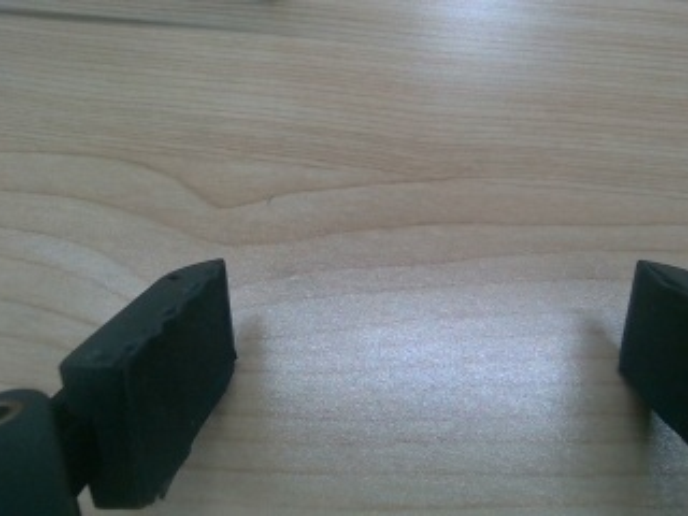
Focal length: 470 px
I'm wondering how far the spot at column 87, row 151 is from the spot at column 592, row 168. (Unit: mm) Leave out the unit. 140
For this image, determine the depth of the spot at column 119, row 482. (Unit: mm) Leave out the unit. 65
i need the depth for the spot at column 87, row 151
(Unit: mm) Leave out the unit. 136
In terms of distance to the camera, which is greater: the spot at column 680, row 424 or the spot at column 338, row 239? spot at column 338, row 239
